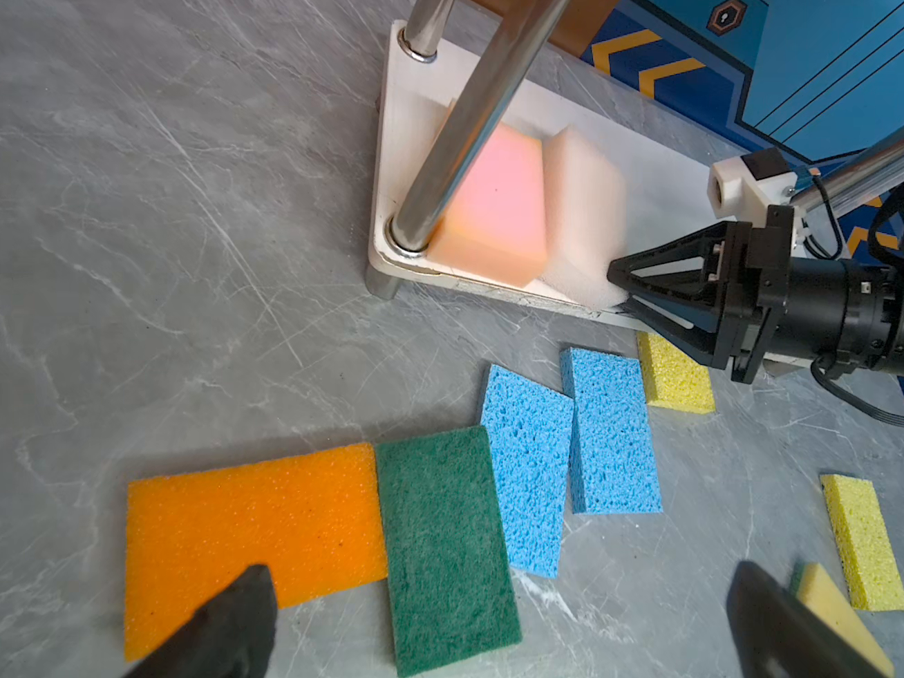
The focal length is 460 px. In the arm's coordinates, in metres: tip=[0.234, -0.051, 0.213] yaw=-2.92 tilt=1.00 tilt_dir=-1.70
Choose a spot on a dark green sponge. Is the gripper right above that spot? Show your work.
Dark green sponge: pixel (449, 581)
Going straight down, the gripper lands at: (329, 578)
Offset right in the image ≈ 0.064 m
Offset up in the image ≈ -0.003 m
Image right, in the arm's axes = (cos(yaw), sin(yaw)) = (cos(-2.92), sin(-2.92)) = (-0.976, -0.220)
Image up, in the arm's axes = (-sin(yaw), cos(yaw)) = (0.220, -0.976)
Move = offset right * image right + offset up * image up = 0.064 * (-0.976, -0.220) + (-0.003) * (0.220, -0.976) = (-0.063, -0.011) m
Goal = tip + move = (0.234, -0.051) + (-0.063, -0.011) = (0.171, -0.062) m
Distance to move = sqrt((-0.063)^2 + (-0.011)^2) = 0.064 m
Lined up (within 0.02 m)? 0.064 >= 0.02, so no
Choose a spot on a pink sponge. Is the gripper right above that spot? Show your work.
Pink sponge: pixel (486, 241)
Going straight down, the gripper lands at: (329, 578)
Offset right in the image ≈ 0.051 m
Offset up in the image ≈ 0.168 m
Image right, in the arm's axes = (cos(yaw), sin(yaw)) = (cos(-2.92), sin(-2.92)) = (-0.976, -0.220)
Image up, in the arm's axes = (-sin(yaw), cos(yaw)) = (0.220, -0.976)
Move = offset right * image right + offset up * image up = 0.051 * (-0.976, -0.220) + 0.168 * (0.220, -0.976) = (-0.013, -0.175) m
Goal = tip + move = (0.234, -0.051) + (-0.013, -0.175) = (0.221, -0.226) m
Distance to move = sqrt((-0.013)^2 + (-0.175)^2) = 0.175 m
Lined up (within 0.02 m)? 0.175 >= 0.02, so no
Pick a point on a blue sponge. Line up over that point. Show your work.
Blue sponge: pixel (615, 477)
Going straight down, the gripper lands at: (329, 578)
Offset right in the image ≈ 0.202 m
Offset up in the image ≈ 0.060 m
Image right, in the arm's axes = (cos(yaw), sin(yaw)) = (cos(-2.92), sin(-2.92)) = (-0.976, -0.220)
Image up, in the arm's axes = (-sin(yaw), cos(yaw)) = (0.220, -0.976)
Move = offset right * image right + offset up * image up = 0.202 * (-0.976, -0.220) + 0.060 * (0.220, -0.976) = (-0.184, -0.103) m
Goal = tip + move = (0.234, -0.051) + (-0.184, -0.103) = (0.050, -0.154) m
Distance to move = sqrt((-0.184)^2 + (-0.103)^2) = 0.211 m
Lined up already (within 0.02 m)? 0.211 >= 0.02, so no
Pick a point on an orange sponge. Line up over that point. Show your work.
Orange sponge: pixel (293, 515)
Going straight down, the gripper lands at: (329, 578)
Offset right in the image ≈ -0.022 m
Offset up in the image ≈ 0.028 m
Image right, in the arm's axes = (cos(yaw), sin(yaw)) = (cos(-2.92), sin(-2.92)) = (-0.976, -0.220)
Image up, in the arm's axes = (-sin(yaw), cos(yaw)) = (0.220, -0.976)
Move = offset right * image right + offset up * image up = -0.022 * (-0.976, -0.220) + 0.028 * (0.220, -0.976) = (0.028, -0.022) m
Goal = tip + move = (0.234, -0.051) + (0.028, -0.022) = (0.262, -0.073) m
Distance to move = sqrt(0.028^2 + (-0.022)^2) = 0.036 m
Lined up already (within 0.02 m)? 0.036 >= 0.02, so no
